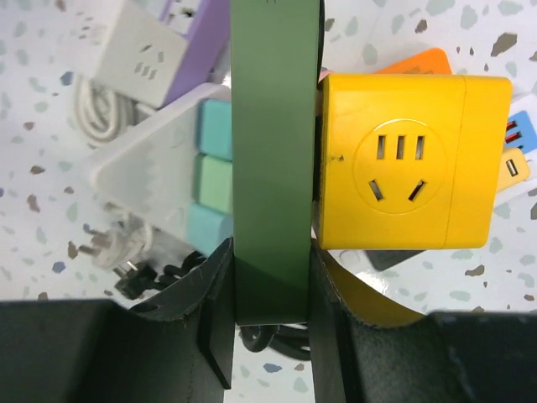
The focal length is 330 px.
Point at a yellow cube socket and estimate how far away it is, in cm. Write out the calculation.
Pixel: (413, 143)
Endpoints: (321, 160), (499, 164)
Size in the image = √((499 − 321)² + (164 − 160)²) = 178 px
Real size ≈ 6.2 cm
Depth = focal length × real size / size in the image = 330 × 6.2 / 178 = 11.5 cm
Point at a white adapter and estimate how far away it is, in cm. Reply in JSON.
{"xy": [114, 44], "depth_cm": 21.6}
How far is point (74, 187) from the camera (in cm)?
33.7
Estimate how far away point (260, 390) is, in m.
0.364
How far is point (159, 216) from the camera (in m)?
0.259
